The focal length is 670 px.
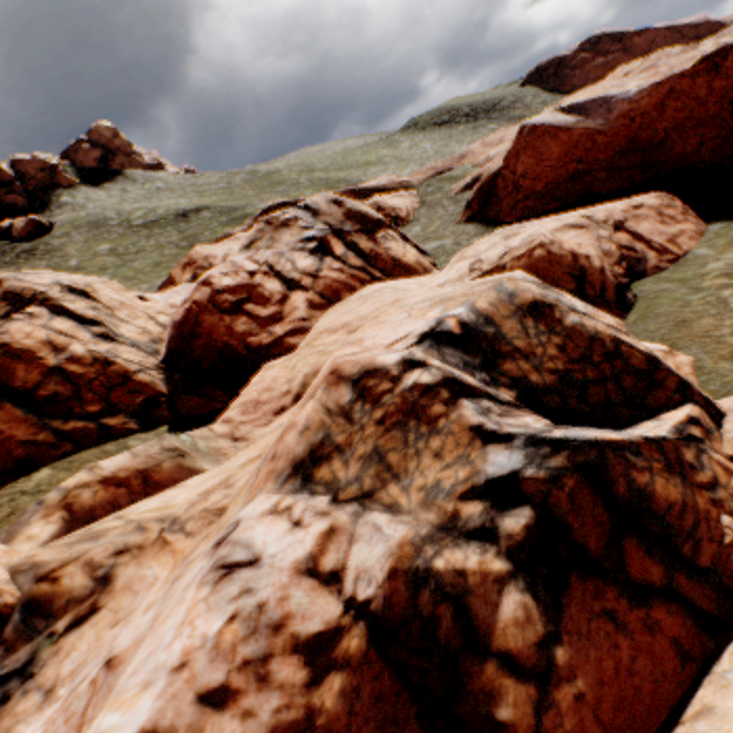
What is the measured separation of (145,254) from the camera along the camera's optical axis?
60.1 metres

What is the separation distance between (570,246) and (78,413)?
2090 centimetres

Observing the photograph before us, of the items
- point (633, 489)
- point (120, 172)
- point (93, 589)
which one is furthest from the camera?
point (120, 172)

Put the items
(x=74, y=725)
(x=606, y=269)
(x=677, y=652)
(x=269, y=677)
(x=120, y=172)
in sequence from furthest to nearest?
(x=120, y=172) > (x=606, y=269) > (x=74, y=725) > (x=677, y=652) > (x=269, y=677)

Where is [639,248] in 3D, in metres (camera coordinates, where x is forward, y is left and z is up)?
(29.46, -12.37, 5.28)

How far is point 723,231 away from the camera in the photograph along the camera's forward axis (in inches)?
1219

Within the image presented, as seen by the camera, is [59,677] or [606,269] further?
[606,269]

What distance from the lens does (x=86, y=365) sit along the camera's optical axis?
97.4 feet

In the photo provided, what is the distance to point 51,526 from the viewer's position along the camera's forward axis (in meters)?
19.0

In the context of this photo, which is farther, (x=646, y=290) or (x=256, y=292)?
(x=256, y=292)

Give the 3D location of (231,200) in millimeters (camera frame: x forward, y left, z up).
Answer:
(71107, 13351, 16738)

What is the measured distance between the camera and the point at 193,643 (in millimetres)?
8384

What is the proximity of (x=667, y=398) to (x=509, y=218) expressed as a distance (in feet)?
103

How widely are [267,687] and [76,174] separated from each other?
85.1 meters

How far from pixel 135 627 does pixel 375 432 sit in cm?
572

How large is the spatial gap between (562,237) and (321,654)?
74.2ft

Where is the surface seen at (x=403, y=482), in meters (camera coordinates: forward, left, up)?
(10.58, -0.62, -1.87)

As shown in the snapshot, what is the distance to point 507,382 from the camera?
1255cm

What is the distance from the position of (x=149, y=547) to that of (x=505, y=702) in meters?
10.1

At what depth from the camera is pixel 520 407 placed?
462 inches

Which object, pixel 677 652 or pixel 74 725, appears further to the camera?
pixel 74 725

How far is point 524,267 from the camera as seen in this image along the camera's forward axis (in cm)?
2544

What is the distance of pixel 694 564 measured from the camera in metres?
10.1
